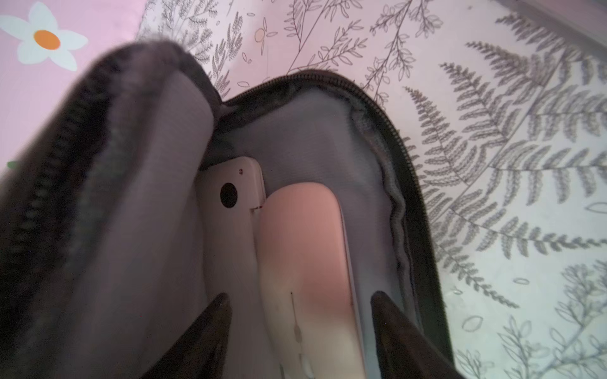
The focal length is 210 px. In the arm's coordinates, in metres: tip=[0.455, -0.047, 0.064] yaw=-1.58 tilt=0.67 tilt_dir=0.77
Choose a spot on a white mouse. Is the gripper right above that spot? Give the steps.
White mouse: at (302, 246)
Spot straight below the gripper: (315, 295)
Offset right in the picture ≈ -0.008 m
Offset up in the picture ≈ 0.023 m
Picture right, in the arm's axes = (cos(yaw), sin(yaw)) = (cos(-1.58), sin(-1.58)) = (-0.009, -1.000)
Picture up, in the arm's axes = (-sin(yaw), cos(yaw)) = (1.000, -0.009)
Move = offset right · picture right + offset up · picture up = -0.008 · (-0.009, -1.000) + 0.023 · (1.000, -0.009) = (0.023, 0.008) m
New position = tip + move = (0.455, -0.047) + (0.023, 0.008) = (0.478, -0.039) m
Distance to move = √(0.023² + 0.008²) = 0.024 m
Lined up (within 0.02 m)? 0.024 ≥ 0.02, so no
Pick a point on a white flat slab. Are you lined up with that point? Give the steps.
White flat slab: at (229, 213)
Spot straight below the gripper: (315, 295)
Offset right in the picture ≈ -0.064 m
Offset up in the picture ≈ 0.035 m
Picture right, in the arm's axes = (cos(yaw), sin(yaw)) = (cos(-1.58), sin(-1.58)) = (-0.009, -1.000)
Picture up, in the arm's axes = (-sin(yaw), cos(yaw)) = (1.000, -0.009)
Move = offset right · picture right + offset up · picture up = -0.064 · (-0.009, -1.000) + 0.035 · (1.000, -0.009) = (0.036, 0.064) m
New position = tip + move = (0.455, -0.047) + (0.036, 0.064) = (0.491, 0.017) m
Distance to move = √(0.036² + 0.064²) = 0.073 m
Lined up (within 0.02 m)? 0.073 ≥ 0.02, so no
